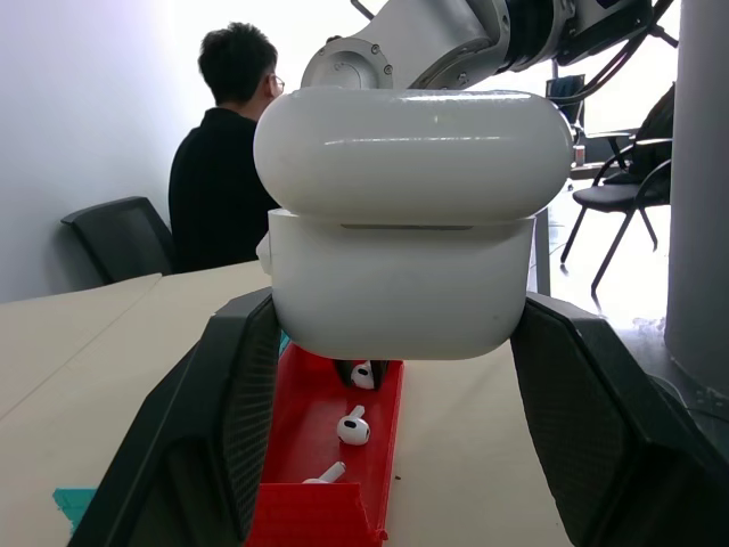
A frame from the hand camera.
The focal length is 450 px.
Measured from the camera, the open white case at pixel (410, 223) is 7.9 centimeters away.
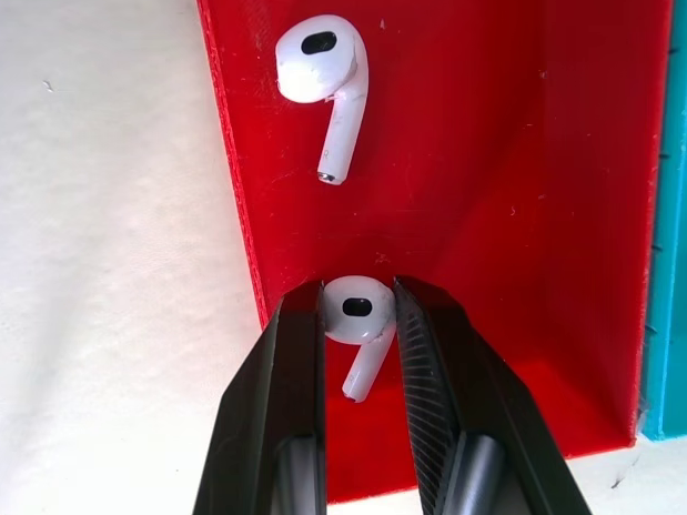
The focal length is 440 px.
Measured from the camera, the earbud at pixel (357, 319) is 9.8 centimeters away.
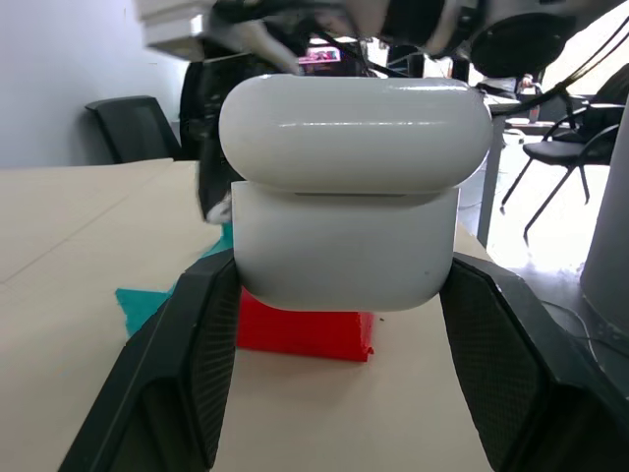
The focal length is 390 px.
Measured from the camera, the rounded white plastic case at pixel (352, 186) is 7.6 centimeters away.
